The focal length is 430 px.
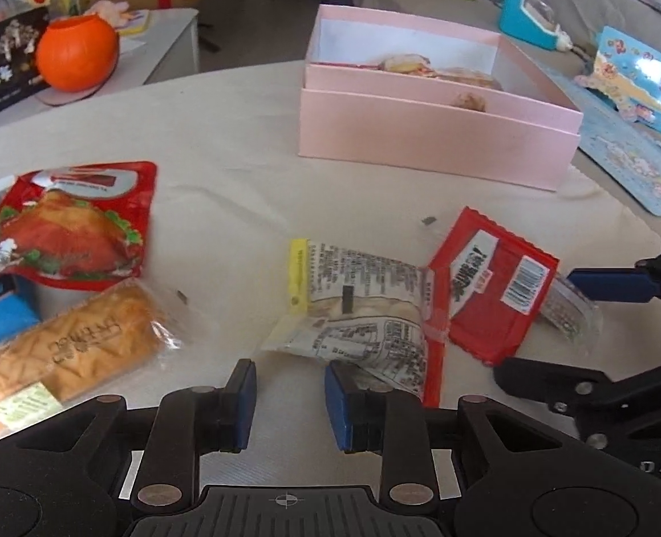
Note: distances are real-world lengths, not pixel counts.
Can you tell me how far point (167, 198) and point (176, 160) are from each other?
42 millimetres

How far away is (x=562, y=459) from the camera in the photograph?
65 millimetres

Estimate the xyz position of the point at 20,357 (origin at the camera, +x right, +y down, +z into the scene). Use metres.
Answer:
(-0.113, 0.033, 0.124)

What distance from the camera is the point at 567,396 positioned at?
0.451 feet

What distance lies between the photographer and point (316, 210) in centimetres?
24.2

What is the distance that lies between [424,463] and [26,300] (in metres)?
0.185

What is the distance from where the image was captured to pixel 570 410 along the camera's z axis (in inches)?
5.32

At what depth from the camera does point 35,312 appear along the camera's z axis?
0.164 m

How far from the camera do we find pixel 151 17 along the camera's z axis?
38.21 inches

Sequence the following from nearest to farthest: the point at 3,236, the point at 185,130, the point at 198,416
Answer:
the point at 198,416
the point at 3,236
the point at 185,130

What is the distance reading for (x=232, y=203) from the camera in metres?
0.240

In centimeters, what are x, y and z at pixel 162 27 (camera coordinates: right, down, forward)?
(-41.1, -61.9, 90.0)

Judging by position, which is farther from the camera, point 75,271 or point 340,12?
point 340,12

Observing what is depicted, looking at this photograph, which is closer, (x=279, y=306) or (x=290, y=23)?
(x=279, y=306)

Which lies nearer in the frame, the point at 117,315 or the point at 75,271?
the point at 117,315

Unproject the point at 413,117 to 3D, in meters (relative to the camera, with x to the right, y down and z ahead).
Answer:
(0.054, -0.094, 0.254)

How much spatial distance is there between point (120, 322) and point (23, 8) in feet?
2.609

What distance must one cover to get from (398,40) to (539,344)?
0.329 metres

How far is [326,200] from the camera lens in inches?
9.79

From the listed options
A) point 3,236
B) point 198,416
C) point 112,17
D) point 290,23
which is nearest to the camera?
point 198,416

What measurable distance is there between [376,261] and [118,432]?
14.1cm

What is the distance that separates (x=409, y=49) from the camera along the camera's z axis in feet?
1.273

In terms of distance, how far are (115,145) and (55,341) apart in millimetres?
195
